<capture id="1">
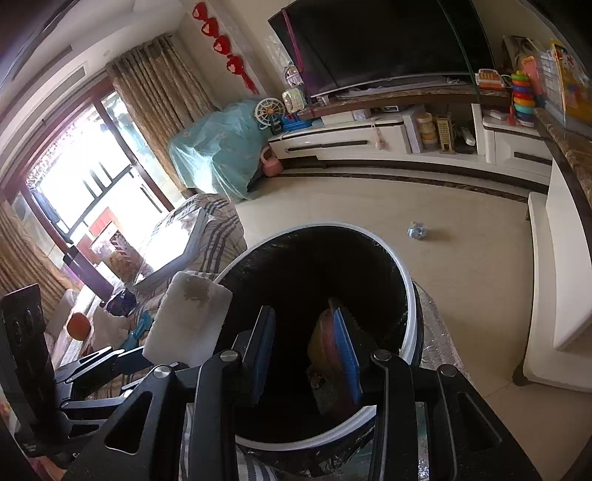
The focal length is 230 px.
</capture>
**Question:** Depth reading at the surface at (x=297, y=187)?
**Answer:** 154.2 centimetres

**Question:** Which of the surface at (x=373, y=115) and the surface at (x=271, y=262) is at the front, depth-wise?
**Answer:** The surface at (x=271, y=262)

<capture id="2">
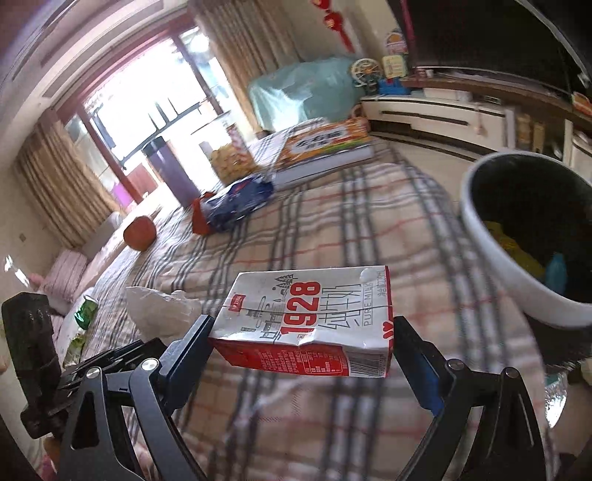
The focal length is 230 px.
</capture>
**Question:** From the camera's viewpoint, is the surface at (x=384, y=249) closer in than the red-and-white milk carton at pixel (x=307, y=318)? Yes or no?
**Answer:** No

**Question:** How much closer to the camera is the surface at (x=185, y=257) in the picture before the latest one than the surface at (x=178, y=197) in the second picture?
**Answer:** 15.3 centimetres

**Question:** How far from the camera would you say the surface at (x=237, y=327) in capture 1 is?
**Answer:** 23.5 centimetres

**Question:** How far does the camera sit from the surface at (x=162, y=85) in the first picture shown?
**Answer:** 164.8 centimetres

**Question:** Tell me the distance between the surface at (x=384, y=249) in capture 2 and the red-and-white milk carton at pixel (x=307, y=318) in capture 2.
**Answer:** 11.0 centimetres

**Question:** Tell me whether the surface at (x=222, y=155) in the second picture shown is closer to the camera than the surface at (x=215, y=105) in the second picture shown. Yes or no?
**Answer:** Yes

